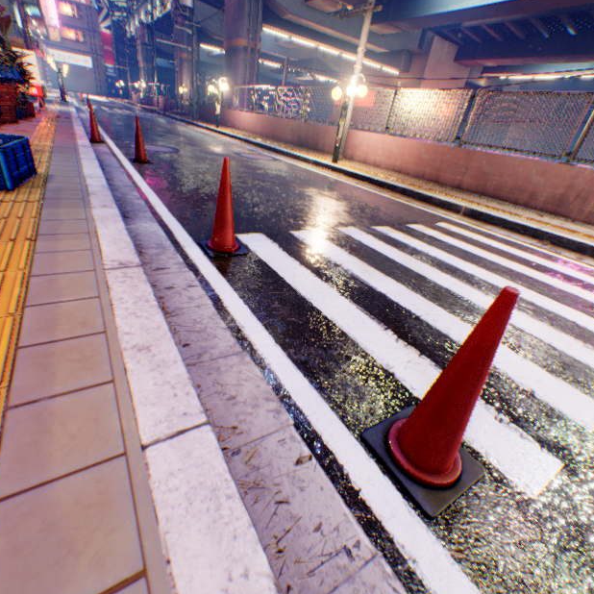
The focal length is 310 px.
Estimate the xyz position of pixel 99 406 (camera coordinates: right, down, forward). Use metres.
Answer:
(-0.72, 0.40, 1.12)

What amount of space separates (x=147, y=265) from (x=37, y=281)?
82cm

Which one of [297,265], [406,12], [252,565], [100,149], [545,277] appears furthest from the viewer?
[406,12]

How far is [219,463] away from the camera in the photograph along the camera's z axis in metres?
1.00

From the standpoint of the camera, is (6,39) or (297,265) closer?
(297,265)

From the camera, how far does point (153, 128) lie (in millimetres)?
14123

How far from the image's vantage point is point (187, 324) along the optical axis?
6.31 ft

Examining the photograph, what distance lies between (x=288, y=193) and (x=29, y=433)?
217 inches

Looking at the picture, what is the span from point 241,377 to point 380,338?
1.02m

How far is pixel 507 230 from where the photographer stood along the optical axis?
18.8 feet

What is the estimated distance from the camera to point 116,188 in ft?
14.3

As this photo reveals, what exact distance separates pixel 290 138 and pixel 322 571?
615 inches

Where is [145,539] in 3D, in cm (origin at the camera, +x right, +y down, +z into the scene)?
(-40, 63, 80)

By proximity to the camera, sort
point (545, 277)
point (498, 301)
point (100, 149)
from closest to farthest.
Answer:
point (498, 301), point (545, 277), point (100, 149)

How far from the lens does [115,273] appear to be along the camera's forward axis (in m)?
1.94

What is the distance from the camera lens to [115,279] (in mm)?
1884

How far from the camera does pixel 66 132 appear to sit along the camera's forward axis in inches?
286

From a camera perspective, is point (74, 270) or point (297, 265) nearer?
point (74, 270)

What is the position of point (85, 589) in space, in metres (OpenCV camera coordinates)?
(-0.49, 0.67, 0.71)

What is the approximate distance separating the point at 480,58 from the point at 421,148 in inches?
1079

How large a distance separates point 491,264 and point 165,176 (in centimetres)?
547

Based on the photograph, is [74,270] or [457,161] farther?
[457,161]

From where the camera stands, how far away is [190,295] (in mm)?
2220
